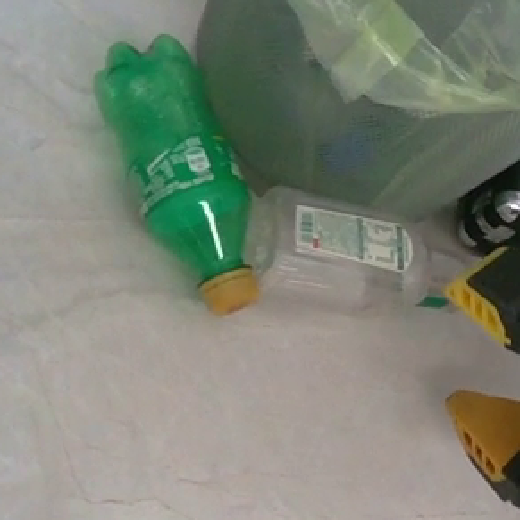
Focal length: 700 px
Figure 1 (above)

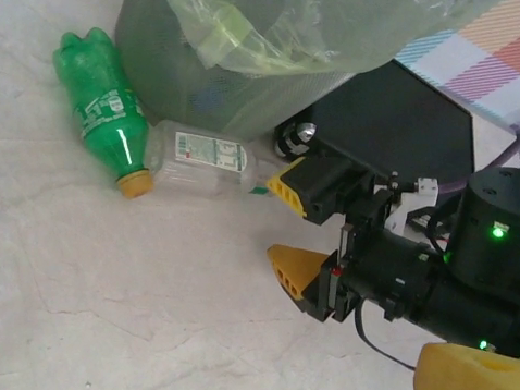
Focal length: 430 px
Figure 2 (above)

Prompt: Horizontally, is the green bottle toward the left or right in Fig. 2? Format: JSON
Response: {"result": "left"}

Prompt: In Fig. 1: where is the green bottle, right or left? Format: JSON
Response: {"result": "left"}

